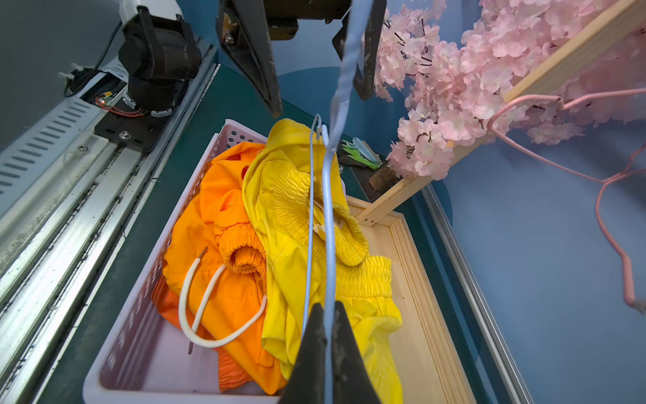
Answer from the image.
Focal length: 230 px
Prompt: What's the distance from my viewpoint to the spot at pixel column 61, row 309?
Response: 22.5 centimetres

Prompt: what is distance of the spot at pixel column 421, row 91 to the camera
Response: 53.0 centimetres

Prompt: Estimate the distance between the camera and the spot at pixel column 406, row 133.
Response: 38.5 centimetres

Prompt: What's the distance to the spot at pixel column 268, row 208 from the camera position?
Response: 25.5 centimetres

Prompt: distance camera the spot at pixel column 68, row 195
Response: 27.9 centimetres

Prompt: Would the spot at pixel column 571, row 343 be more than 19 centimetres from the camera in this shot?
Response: yep

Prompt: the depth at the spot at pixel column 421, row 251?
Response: 67.1 centimetres

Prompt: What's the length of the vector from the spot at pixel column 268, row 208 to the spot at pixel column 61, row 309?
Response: 22.2 centimetres

